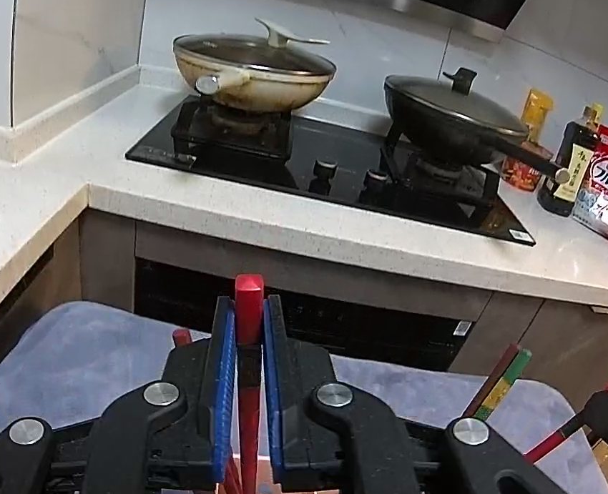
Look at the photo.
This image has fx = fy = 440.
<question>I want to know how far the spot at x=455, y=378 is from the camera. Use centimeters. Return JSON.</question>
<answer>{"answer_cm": 51.5}</answer>
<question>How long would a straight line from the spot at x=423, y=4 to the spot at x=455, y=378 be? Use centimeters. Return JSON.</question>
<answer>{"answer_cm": 82.0}</answer>
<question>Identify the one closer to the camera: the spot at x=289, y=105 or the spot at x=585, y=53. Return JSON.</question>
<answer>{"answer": "spot at x=289, y=105"}</answer>
